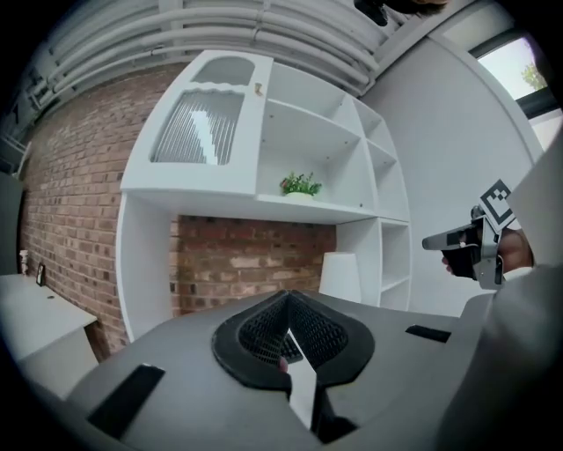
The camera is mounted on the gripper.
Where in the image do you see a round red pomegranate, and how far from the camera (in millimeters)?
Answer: No round red pomegranate in view, so I can't say.
plant visible? Yes or no?
Answer: Yes
